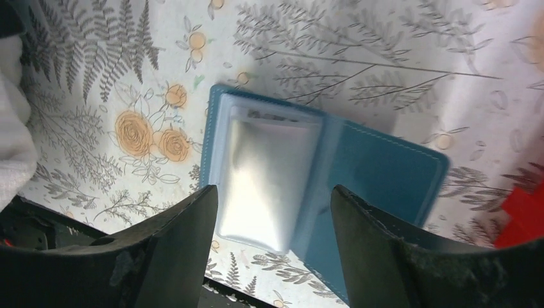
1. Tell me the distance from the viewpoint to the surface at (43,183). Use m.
0.290 metres.
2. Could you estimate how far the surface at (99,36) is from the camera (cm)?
21.8 centimetres.
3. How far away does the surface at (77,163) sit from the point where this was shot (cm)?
26.5 centimetres.
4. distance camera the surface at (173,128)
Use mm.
219 millimetres.
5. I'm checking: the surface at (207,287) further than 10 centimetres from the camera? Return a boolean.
True
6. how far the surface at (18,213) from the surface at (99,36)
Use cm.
24.2 centimetres.
